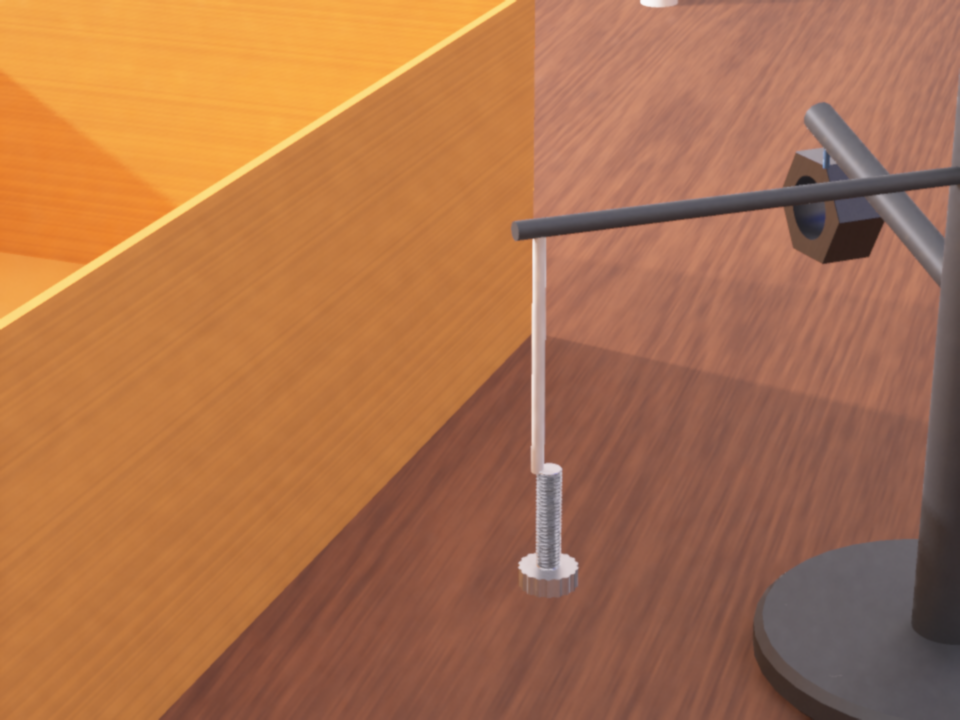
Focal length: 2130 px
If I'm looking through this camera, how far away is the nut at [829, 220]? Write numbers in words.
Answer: Thirty-one inches
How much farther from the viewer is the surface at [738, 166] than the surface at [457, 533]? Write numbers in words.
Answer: Seventeen inches
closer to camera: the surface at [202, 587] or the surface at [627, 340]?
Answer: The surface at [202, 587]
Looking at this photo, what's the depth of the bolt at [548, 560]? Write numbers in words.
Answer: Twenty-seven inches
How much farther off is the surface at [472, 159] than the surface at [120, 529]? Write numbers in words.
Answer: Ten inches
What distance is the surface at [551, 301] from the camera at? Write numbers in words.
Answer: Forty-three inches
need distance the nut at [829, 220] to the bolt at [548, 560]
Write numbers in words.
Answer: Eight inches
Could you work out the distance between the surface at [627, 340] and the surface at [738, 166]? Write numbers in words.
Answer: Eleven inches
